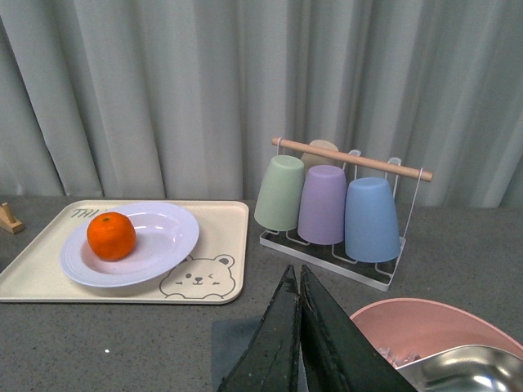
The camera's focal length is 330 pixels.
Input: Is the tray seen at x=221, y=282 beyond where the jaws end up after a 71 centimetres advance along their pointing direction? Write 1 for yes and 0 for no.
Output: 0
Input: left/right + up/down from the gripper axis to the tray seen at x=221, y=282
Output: Left: 0.073 metres, down: 0.296 metres
